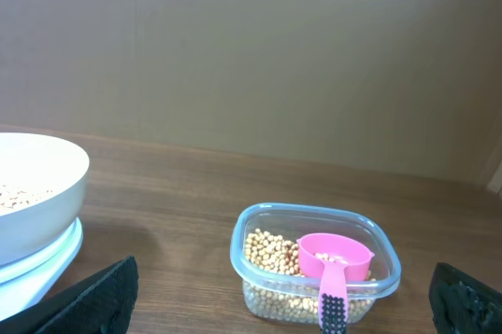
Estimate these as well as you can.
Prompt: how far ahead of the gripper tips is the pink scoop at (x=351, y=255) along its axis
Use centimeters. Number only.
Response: 18.9

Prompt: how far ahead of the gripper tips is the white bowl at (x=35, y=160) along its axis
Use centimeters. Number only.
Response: 23.3

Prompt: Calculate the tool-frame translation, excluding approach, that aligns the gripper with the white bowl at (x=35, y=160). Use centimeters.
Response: left 27.9, down 6.3

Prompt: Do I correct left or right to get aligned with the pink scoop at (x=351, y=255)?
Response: right

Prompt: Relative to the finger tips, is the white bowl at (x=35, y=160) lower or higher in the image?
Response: higher

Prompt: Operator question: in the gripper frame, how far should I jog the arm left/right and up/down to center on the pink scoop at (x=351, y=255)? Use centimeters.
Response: right 7.1, down 15.5

